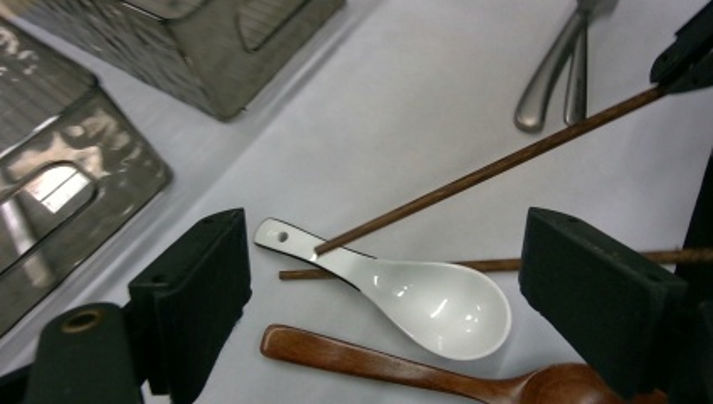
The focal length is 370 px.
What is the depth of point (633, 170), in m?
0.213
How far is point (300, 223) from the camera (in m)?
0.207
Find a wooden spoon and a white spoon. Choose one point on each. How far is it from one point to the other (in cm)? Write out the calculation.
Wooden spoon: pixel (562, 382), depth ≈ 15.4 cm
White spoon: pixel (441, 300), depth ≈ 17.3 cm
Difference in the image plane ≈ 5.6 cm
Depth difference = 17.3 − 15.4 = 1.9 cm
Straight-line distance = √(difference in the image plane² + depth difference²) = √(5.6² + 1.9²) = 5.9 cm
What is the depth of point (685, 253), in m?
0.182
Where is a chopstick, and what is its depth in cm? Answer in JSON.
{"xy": [691, 256], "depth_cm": 18.1}
